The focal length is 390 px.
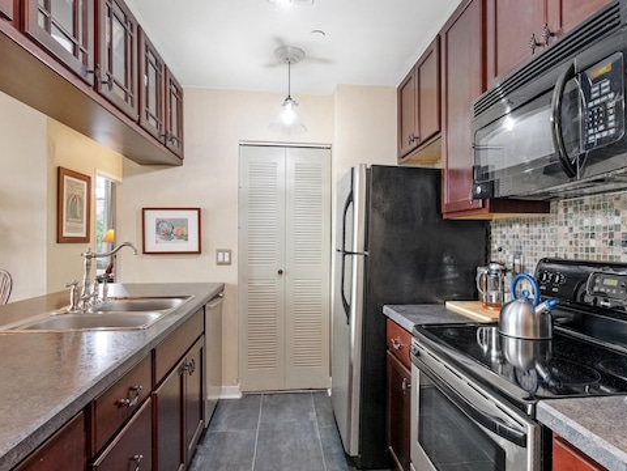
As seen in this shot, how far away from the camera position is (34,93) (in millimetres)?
1579

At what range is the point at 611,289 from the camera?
1.23 metres

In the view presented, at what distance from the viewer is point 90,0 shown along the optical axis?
1578mm

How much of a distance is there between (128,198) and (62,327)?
154cm

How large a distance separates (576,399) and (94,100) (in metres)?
1.90

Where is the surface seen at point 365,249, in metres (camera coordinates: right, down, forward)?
(0.28, 0.07, 2.07)

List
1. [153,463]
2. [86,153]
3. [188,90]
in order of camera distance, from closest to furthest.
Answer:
[153,463] → [188,90] → [86,153]

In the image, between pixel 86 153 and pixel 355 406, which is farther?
pixel 86 153

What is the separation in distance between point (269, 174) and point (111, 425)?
7.53 ft

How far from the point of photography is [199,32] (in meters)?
2.28

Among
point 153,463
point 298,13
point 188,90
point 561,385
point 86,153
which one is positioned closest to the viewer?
point 561,385

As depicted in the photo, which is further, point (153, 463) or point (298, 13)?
point (298, 13)

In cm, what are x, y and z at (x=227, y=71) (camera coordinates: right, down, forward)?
(-60, -116, 279)

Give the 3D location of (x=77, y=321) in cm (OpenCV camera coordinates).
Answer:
(-106, 39, 181)

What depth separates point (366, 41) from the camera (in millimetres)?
2331

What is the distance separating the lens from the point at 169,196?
10.2 feet

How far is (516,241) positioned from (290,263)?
1.74m

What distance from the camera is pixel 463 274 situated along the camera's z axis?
211cm

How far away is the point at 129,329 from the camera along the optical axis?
4.79 ft

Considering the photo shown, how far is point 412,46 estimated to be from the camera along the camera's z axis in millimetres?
2383

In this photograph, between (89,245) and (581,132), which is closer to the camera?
(581,132)

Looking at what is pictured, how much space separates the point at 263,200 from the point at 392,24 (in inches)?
62.6

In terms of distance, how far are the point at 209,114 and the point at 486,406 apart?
284cm
